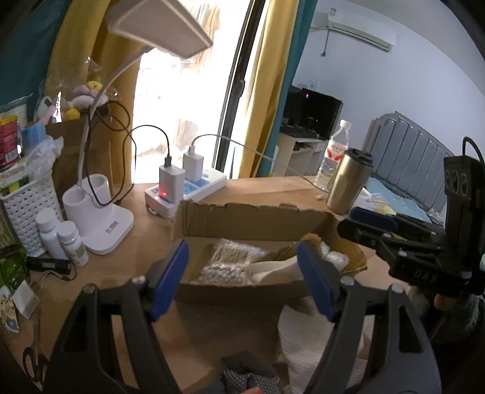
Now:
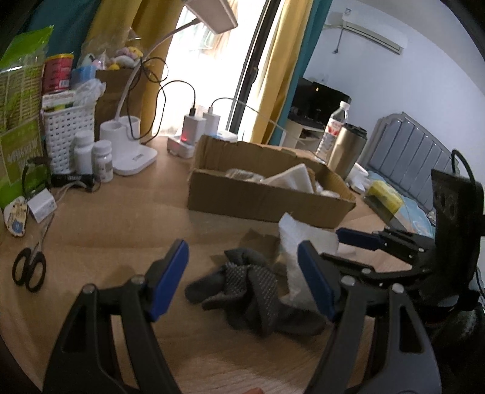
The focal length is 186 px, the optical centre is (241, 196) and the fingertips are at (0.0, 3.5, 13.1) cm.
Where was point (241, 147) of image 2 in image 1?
[229, 209]
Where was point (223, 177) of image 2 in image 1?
[209, 279]
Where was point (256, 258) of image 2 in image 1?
[255, 365]
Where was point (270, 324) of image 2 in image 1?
out of view
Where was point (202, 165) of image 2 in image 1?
[186, 234]
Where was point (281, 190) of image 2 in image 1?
[278, 286]
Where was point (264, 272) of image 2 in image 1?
[265, 381]
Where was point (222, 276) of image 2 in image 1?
[222, 384]
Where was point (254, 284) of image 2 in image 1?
out of view
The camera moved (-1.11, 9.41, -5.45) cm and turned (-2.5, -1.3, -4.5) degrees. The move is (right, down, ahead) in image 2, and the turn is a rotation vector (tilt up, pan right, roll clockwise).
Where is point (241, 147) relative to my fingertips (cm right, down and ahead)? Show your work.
Same point in image 1: (229, 209)
Lens distortion: small
With the camera's turn undone = (229, 209) rotated by (2.5, 1.3, 4.5) degrees = (233, 200)
Shift in y = 200 - 147 = 53 px
Pixels from centre = 200 - 196 = 4 px
Depth = (focal length × move down - pixels from centre × move ahead) / shift = (186 × 9.41 - 4 × (-5.45)) / 53 = (1750.26 - (-21.8)) / 53 = 1772.06 / 53 = 33.4 cm
Right of the camera = (x - centre x) × depth / focal length = (241 - 241) × 33.4 / 186 = 0.0 cm
Down from the camera = (y - centre y) × depth / focal length = (147 - 196) × 33.4 / 186 = -8.8 cm
Offset = (right, down, depth) - fingertips = (0.0, -8.8, 33.4) - (0.0, 3.5, 13.1) = (0.0, -12.3, 20.3) cm
Between the fingers? no
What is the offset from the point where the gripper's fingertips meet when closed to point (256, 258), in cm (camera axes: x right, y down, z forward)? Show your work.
Same point in image 1: (255, 365)
Lens distortion: too large to triangulate
Depth ≈ 18.1 cm
Right of the camera ≈ 1.6 cm
Down from the camera ≈ 6.3 cm
Offset = (right, down, depth) - fingertips = (1.6, 6.3, 18.1) - (0.0, 3.5, 13.1) = (1.6, 2.8, 5.0) cm
Between the fingers? no
